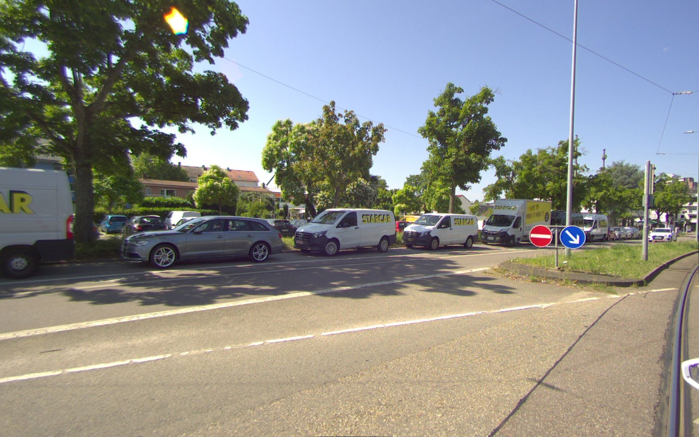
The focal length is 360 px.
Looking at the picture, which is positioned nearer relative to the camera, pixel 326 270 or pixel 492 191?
pixel 326 270

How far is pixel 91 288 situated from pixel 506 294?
827 centimetres

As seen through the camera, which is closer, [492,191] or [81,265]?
[81,265]

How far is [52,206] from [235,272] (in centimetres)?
451

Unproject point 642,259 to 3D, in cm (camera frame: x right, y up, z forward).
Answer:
(1071, -136, 1321)

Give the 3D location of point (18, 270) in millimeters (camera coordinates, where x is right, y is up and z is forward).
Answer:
(-7709, -1094, 8266)

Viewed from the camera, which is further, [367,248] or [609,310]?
[367,248]

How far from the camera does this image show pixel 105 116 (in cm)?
1243

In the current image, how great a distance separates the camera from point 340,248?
16712 mm

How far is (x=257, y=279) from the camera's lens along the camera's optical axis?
819cm

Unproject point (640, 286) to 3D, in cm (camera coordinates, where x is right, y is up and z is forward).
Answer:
(700, -152, 871)

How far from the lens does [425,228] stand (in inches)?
730

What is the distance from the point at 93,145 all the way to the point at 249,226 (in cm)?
521

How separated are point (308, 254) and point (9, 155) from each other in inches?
498

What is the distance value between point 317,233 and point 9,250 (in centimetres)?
881

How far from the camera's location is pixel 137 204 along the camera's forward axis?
38.6 meters

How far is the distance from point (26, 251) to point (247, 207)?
42.5 meters

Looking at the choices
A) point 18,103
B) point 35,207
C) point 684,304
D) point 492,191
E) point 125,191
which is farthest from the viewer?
point 125,191

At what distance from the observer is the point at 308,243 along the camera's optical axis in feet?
46.2

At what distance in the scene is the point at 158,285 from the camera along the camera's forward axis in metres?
7.33

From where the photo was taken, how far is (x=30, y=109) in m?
10.3

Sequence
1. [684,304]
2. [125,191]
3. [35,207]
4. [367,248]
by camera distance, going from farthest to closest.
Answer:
[125,191]
[367,248]
[35,207]
[684,304]

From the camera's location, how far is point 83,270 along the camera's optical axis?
9.20 m
